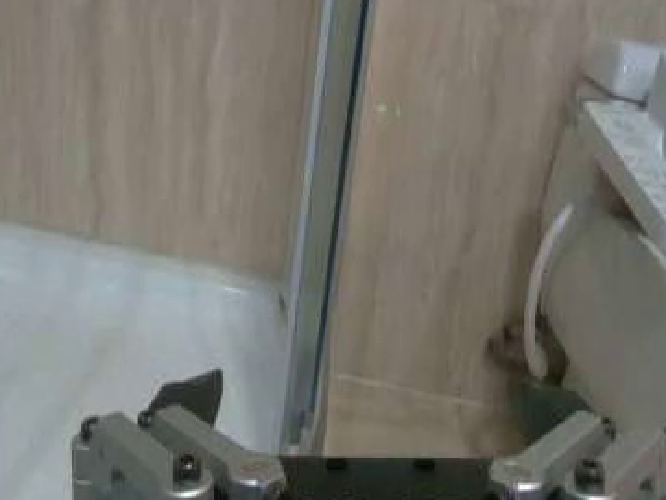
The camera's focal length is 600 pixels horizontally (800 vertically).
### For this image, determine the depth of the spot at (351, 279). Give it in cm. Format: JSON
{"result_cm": 114}

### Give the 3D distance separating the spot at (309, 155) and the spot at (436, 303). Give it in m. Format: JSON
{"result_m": 0.54}

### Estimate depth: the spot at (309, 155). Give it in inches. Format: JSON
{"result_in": 27}

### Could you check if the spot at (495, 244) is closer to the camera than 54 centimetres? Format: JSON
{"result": false}

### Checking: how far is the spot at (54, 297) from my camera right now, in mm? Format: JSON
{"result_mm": 1050}

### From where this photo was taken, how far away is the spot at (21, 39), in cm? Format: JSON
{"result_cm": 104}

